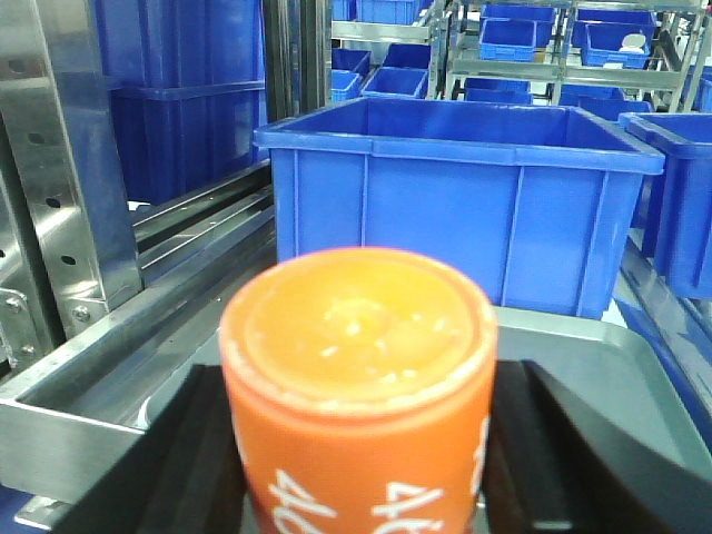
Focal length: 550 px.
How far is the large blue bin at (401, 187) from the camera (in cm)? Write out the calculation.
Physical size ≈ 32.5 cm
Endpoints: (271, 168), (630, 221)
Size in the image = sqrt((630 - 271)^2 + (221 - 168)^2) = 363 px
Distance = focal length * physical size / size in the image = 550 * 32.5 / 363 = 49.2 cm
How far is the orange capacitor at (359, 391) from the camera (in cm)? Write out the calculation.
Physical size ≈ 4.1 cm
Endpoints: (227, 391), (492, 391)
Size in the image = 492 - 227 = 265 px
Distance = focal length * physical size / size in the image = 550 * 4.1 / 265 = 8.5 cm
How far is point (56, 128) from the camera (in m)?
0.394
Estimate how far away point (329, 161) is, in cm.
50.8
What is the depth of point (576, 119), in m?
0.800
